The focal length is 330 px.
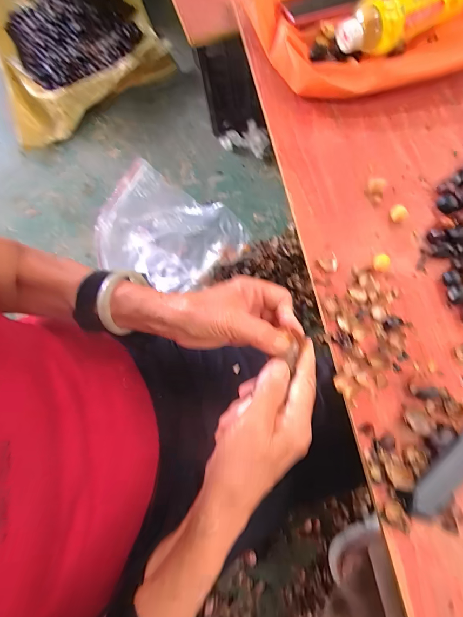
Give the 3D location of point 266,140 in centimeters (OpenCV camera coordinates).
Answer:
(9.2, -44.0, 82.0)

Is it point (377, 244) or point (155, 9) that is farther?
point (155, 9)

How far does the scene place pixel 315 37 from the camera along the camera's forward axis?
43.2 centimetres

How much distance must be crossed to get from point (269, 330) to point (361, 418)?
0.491ft

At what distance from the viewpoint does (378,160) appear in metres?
0.406

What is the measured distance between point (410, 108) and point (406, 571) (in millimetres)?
534

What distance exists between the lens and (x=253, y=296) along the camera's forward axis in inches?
12.21

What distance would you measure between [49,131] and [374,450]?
1.074 m

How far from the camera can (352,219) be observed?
39.1 centimetres

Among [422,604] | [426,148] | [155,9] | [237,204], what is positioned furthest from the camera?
[155,9]

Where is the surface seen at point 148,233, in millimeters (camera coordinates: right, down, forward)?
(-178, -170, 733)

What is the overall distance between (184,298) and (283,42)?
0.394m

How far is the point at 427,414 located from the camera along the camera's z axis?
12.89 inches

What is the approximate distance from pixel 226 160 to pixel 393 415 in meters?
0.765

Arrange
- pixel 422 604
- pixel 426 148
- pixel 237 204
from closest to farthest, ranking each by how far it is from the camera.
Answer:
pixel 422 604, pixel 426 148, pixel 237 204

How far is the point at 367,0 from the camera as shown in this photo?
0.373 metres

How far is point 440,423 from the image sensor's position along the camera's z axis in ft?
1.077

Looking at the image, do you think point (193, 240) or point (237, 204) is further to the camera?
point (237, 204)

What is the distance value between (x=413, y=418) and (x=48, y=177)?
0.995 meters

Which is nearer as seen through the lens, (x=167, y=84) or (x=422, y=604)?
(x=422, y=604)

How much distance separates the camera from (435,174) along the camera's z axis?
1.288 ft

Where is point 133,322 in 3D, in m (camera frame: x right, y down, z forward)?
(-0.094, 0.011, 0.335)

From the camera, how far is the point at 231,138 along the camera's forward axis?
2.819ft
